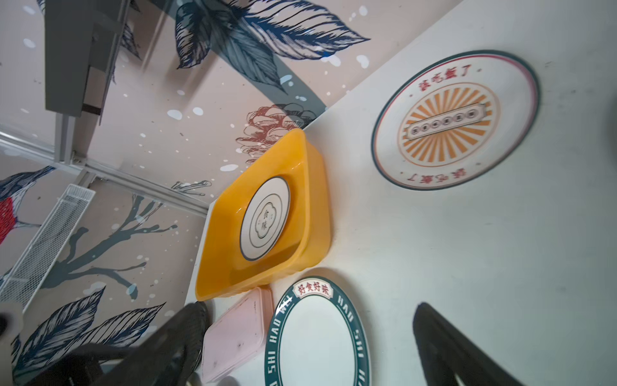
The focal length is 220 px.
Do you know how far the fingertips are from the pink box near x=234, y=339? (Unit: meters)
Roughly 0.364 m.
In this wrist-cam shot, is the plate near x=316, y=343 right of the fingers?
Yes.
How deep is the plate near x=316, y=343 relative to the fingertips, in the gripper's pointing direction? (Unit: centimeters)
Roughly 11.1 cm.
